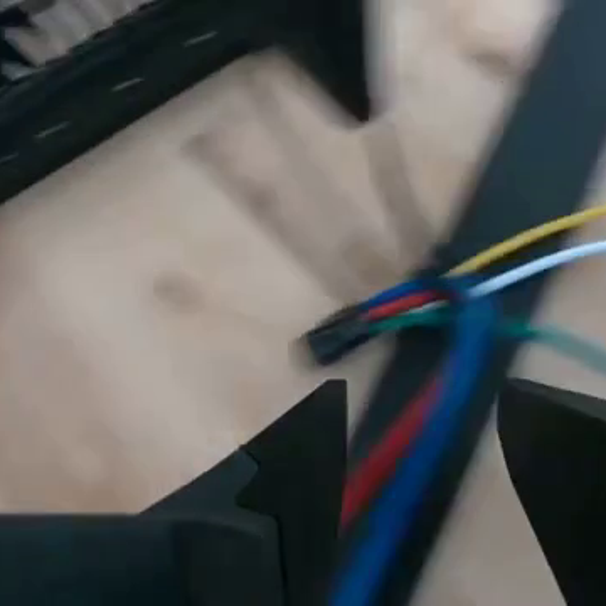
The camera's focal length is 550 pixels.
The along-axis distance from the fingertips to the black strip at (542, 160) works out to 0.156 m.
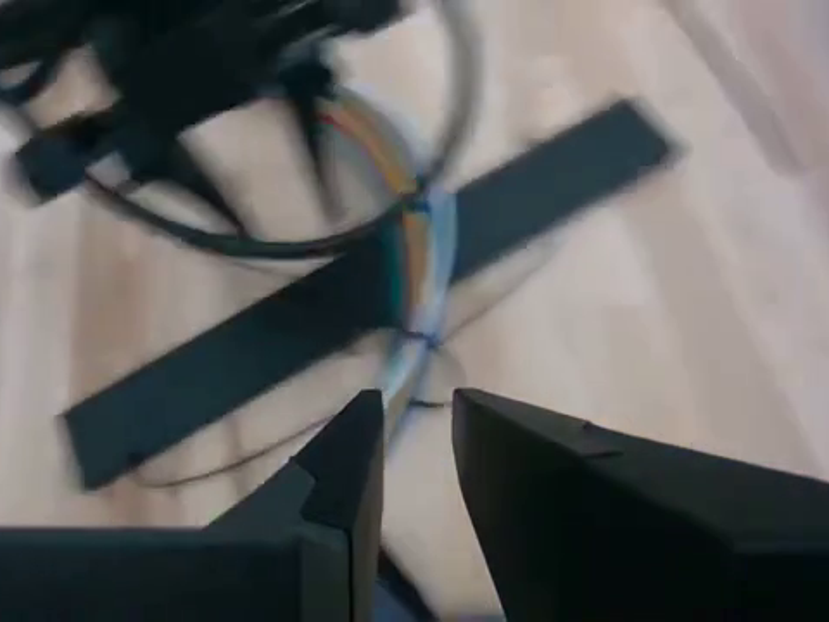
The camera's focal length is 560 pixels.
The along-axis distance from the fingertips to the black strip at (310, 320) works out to 0.208 m.
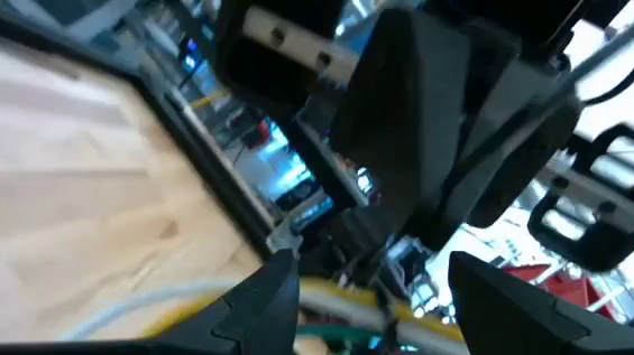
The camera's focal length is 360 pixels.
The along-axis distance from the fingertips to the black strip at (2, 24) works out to 0.245 m.
